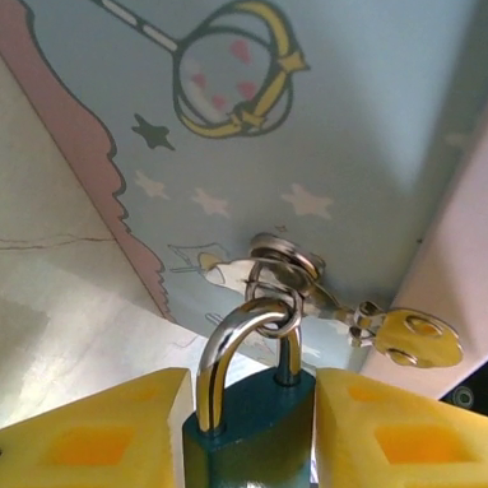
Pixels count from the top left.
how far from the padlock located at (247, 432) are the gripper tips right now -> approx 1.1 centimetres
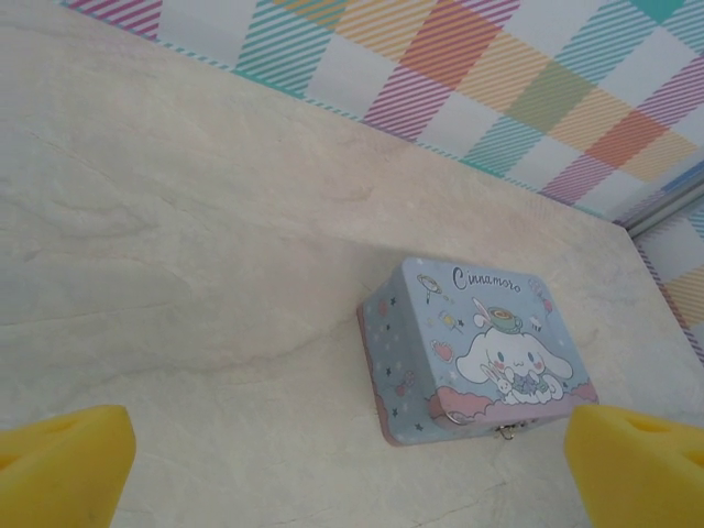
how far from the pale blue cartoon tin located at (473, 356) are the gripper tips right now -> approx 24.0 centimetres
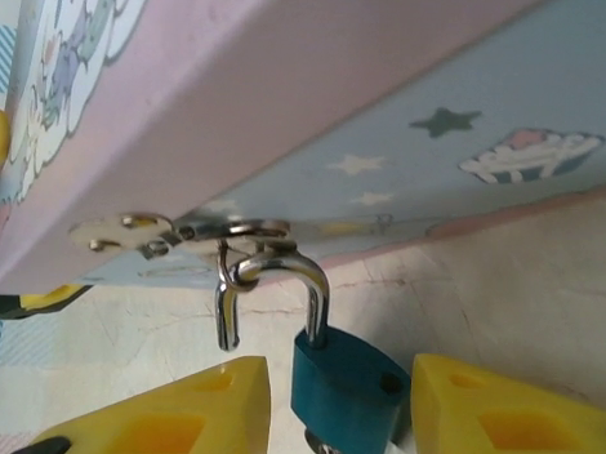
how far from the padlock located at (351, 388) are the gripper tips right now -> approx 0.6 centimetres
